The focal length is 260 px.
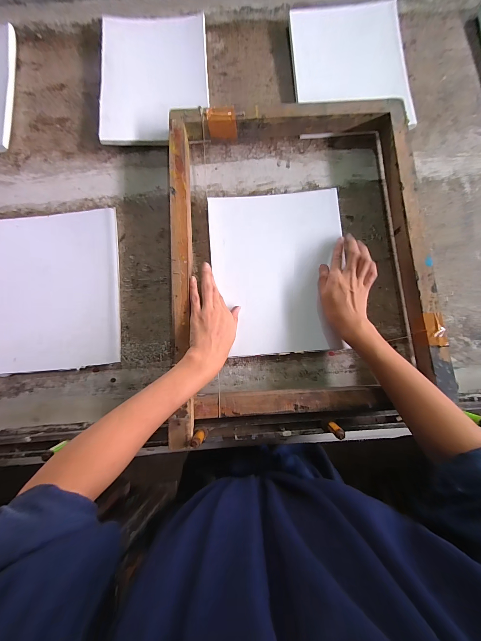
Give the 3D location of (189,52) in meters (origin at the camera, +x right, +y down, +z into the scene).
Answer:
(-0.101, -0.526, 0.487)

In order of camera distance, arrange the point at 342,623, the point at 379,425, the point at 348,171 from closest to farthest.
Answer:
the point at 342,623 → the point at 379,425 → the point at 348,171

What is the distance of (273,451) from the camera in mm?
450

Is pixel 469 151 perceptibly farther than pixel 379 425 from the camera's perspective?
Yes

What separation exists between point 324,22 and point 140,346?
711 mm

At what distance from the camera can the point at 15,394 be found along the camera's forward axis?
41.4 centimetres

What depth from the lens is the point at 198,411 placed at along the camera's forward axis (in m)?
0.36

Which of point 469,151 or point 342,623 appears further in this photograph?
point 469,151

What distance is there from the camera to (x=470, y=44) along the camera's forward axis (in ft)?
1.61

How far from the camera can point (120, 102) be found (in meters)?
0.46

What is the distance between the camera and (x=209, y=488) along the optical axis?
11.70 inches

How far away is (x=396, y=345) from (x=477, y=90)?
0.53 m

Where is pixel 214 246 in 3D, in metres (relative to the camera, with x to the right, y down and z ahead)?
(-0.044, -0.126, 0.434)

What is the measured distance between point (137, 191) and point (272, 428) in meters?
0.47

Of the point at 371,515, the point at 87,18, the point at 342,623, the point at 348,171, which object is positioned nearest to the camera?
the point at 342,623

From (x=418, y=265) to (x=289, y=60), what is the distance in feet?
1.57

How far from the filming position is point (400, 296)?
0.42m

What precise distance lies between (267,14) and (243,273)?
56.6cm

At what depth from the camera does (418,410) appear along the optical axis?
0.31 metres

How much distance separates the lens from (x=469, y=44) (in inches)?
19.38

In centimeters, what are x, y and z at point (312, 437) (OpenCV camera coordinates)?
(11.3, 18.4, 40.9)

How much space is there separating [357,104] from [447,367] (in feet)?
1.48

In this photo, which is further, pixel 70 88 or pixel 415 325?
pixel 70 88
